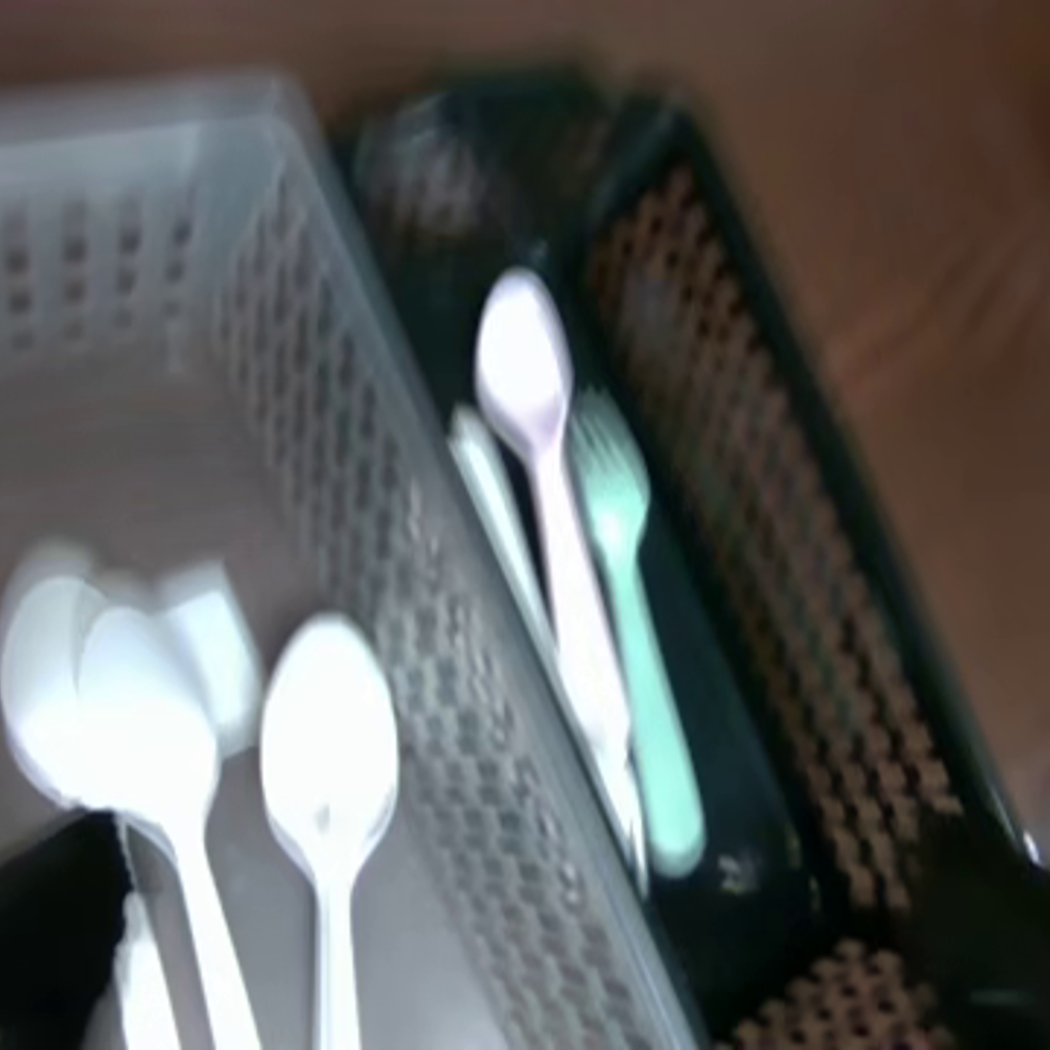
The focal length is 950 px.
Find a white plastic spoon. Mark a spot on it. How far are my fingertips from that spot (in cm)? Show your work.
Where the fingertips would meet: pixel (502, 861), depth ~ 9.5 cm
White plastic spoon: pixel (325, 745), depth ~ 26.1 cm
Forward = object depth - fingertip depth = 26.1 - 9.5 = 16.6 cm
Right of the fingertips ~ -5.0 cm
Down from the fingertips ~ 2.7 cm
Distance = sqrt(forward**2 + right**2 + down**2) = sqrt(16.6**2 + (-5.0)**2 + 2.7**2) = 17.5 cm
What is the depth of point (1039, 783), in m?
0.408
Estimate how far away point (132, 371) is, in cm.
27.4
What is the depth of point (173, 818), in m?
0.251
